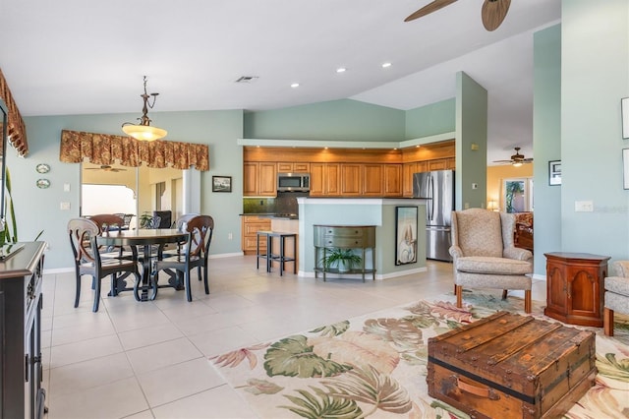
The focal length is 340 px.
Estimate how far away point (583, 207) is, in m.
3.623
